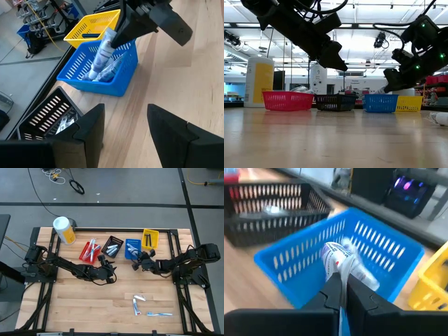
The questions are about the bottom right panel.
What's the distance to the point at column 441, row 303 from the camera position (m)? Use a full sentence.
The depth of the point at column 441, row 303 is 0.143 meters.
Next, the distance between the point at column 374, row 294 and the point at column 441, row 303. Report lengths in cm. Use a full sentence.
The distance from the point at column 374, row 294 to the point at column 441, row 303 is 11.0 centimeters.
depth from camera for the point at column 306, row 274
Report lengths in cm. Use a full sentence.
The z-distance from the camera to the point at column 306, row 274 is 19.2 centimeters.
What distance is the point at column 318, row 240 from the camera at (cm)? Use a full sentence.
From the lens, the point at column 318, row 240 is about 18.8 centimeters away.
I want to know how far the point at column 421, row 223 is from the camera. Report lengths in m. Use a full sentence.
The point at column 421, row 223 has a depth from the camera of 2.130 meters.
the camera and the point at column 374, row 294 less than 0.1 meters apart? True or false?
true
